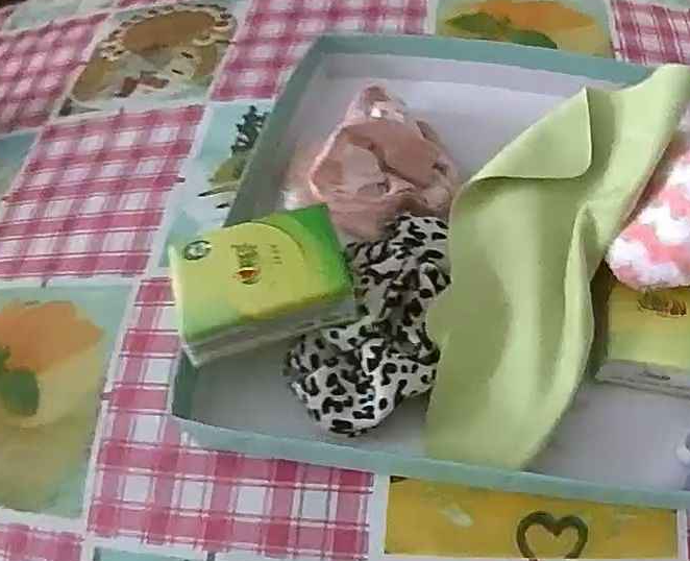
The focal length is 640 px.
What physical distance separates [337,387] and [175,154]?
0.611ft

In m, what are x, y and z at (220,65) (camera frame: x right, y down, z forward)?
(-0.083, -0.138, 0.391)

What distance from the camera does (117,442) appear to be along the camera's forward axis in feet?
0.85

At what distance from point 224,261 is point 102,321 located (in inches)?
3.88

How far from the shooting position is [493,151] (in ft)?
1.03

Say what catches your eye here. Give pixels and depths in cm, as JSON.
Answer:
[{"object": "tray", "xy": [538, 480], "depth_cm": 19.9}]

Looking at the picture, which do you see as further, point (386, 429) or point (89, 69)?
point (89, 69)

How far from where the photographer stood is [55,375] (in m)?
0.28

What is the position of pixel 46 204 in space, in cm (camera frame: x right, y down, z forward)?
(-17.6, -5.0, 34.8)

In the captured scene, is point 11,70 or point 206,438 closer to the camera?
point 206,438

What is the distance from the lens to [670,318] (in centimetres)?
22.5

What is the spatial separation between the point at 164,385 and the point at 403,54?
0.702 feet

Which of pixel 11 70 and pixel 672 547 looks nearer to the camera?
pixel 672 547

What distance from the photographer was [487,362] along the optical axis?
0.774 feet

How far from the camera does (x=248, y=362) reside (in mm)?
265

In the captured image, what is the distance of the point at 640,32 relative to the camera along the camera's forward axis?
36.9cm

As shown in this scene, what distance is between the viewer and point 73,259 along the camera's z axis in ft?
1.05

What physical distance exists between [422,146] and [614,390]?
0.431 ft
